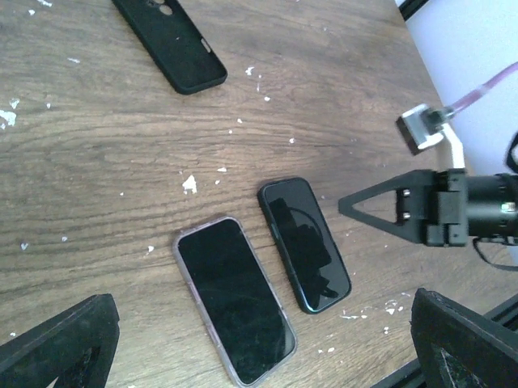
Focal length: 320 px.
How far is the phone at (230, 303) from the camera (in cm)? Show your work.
Physical size ≈ 7.4 cm
Opposite edges: (202, 317), (270, 285)
Size in pixels = √((270 − 202)² + (317 − 285)²) = 75 px
Depth = focal length × physical size ÷ size in pixels = 320 × 7.4 ÷ 75 = 31.6 cm
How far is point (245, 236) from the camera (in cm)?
32.8
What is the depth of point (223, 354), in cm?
27.5
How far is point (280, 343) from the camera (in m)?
0.30
